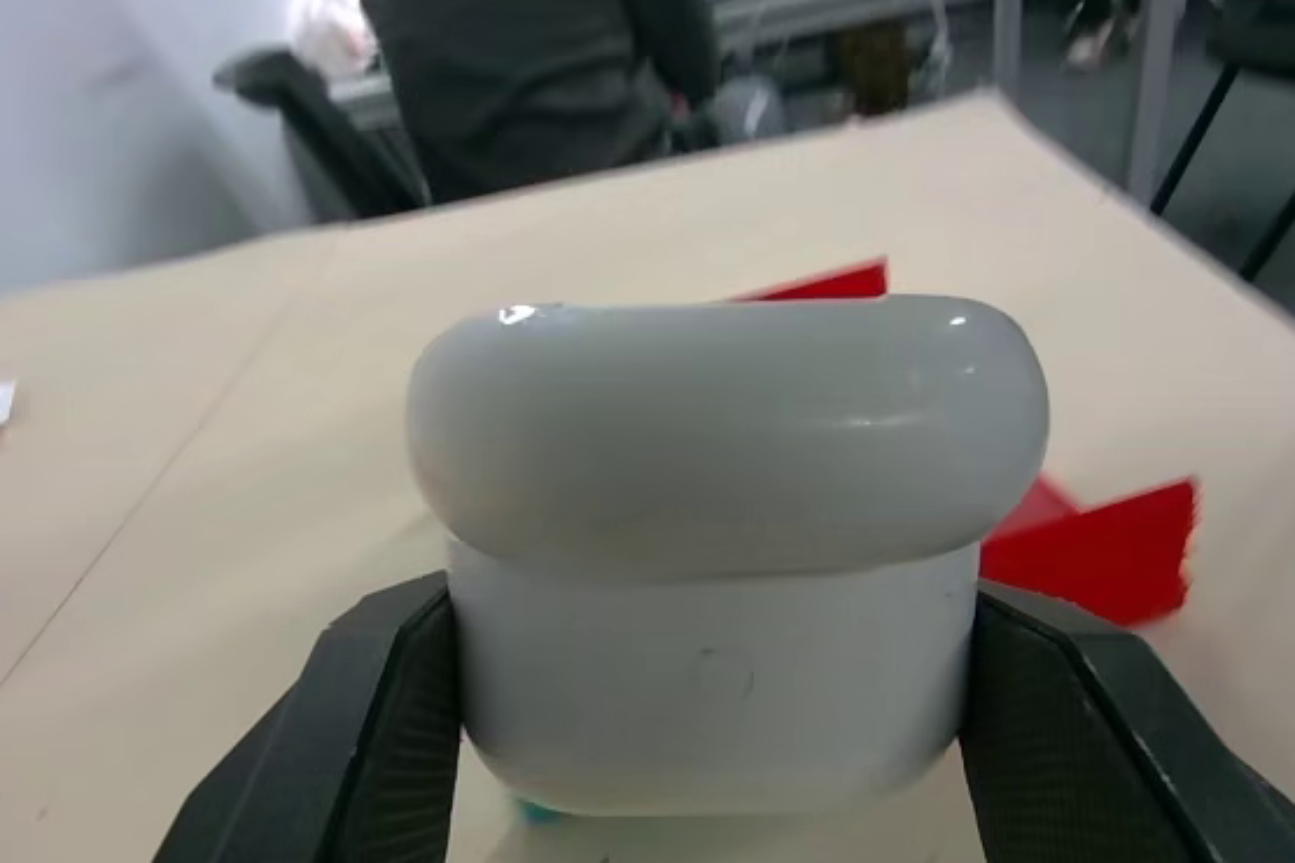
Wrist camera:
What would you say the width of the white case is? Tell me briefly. Just about 5.0 cm.
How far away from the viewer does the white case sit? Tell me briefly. I'd say 8.0 cm.
